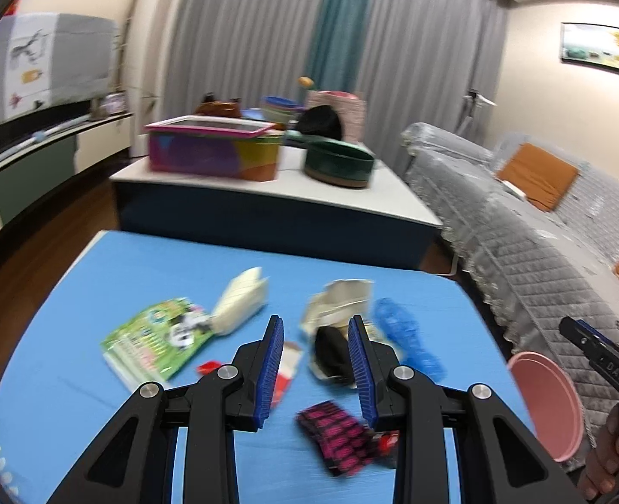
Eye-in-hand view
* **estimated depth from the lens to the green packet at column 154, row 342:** 0.236 meters
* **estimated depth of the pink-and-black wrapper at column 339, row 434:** 0.179 meters
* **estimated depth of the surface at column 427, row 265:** 1.124 meters
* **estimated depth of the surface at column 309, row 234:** 0.419 meters
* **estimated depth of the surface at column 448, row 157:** 1.460 meters
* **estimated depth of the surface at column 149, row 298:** 0.292 meters
